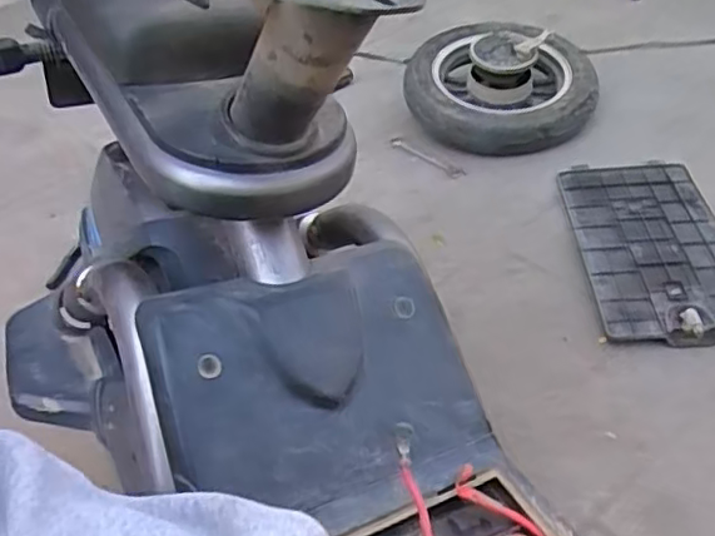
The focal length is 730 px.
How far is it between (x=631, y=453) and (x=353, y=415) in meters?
0.480

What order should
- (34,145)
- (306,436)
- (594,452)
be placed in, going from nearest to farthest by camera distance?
(306,436) < (594,452) < (34,145)

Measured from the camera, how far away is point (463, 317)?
3.473 ft

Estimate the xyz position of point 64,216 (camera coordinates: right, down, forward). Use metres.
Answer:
(-0.519, -0.092, 1.300)

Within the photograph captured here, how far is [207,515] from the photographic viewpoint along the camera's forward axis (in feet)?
0.871

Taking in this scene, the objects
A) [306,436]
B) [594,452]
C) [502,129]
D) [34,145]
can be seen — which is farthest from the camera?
[34,145]

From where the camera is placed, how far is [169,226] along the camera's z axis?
2.055ft

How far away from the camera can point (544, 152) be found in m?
1.311

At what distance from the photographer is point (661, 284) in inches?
40.03

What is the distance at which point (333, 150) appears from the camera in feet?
1.619

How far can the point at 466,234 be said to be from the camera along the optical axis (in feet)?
3.798

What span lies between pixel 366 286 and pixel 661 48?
134.3cm

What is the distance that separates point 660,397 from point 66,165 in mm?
1193

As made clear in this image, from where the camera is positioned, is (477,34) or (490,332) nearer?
(490,332)

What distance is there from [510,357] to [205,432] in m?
0.599

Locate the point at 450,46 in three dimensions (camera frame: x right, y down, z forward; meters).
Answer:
(0.183, -0.436, 1.435)

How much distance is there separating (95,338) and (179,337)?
270 millimetres

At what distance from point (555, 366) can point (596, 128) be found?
0.582 metres

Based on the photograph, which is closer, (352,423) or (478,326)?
(352,423)

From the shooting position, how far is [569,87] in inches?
55.31

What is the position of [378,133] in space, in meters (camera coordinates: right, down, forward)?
(0.042, -0.267, 1.447)

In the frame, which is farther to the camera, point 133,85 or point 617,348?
point 617,348

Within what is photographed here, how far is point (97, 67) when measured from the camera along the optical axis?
1.796 ft
